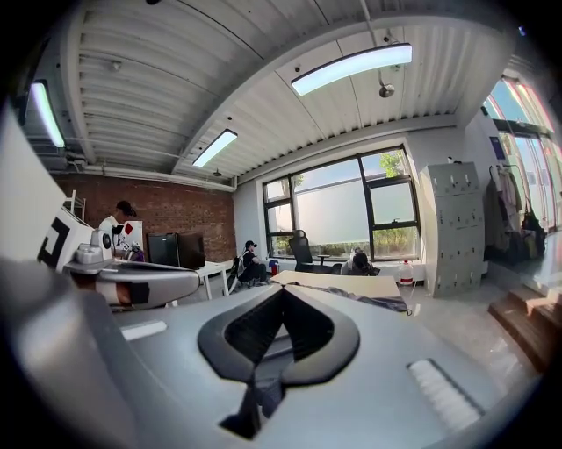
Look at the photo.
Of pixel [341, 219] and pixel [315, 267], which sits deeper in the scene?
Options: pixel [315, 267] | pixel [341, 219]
pixel [341, 219]

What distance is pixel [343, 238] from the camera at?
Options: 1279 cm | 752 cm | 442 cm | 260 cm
260 cm

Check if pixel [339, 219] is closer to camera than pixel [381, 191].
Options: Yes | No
No

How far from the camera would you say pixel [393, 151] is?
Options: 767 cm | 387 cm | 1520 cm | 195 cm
195 cm

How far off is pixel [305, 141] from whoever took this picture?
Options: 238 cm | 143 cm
238 cm

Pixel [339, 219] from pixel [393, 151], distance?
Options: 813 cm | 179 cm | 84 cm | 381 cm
179 cm

